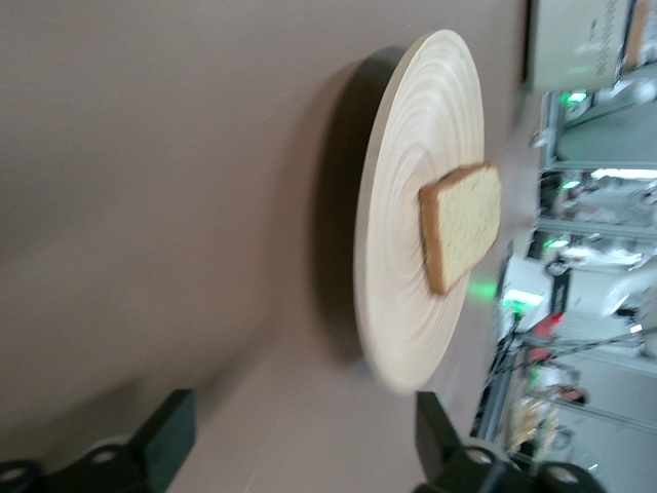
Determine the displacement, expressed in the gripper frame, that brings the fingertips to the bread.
0.130 metres to the right / 0.087 metres up / 0.219 metres forward
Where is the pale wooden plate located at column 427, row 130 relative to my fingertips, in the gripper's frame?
0.090 metres to the right / 0.147 metres up / 0.179 metres forward
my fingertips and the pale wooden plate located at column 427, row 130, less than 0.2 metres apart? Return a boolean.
false
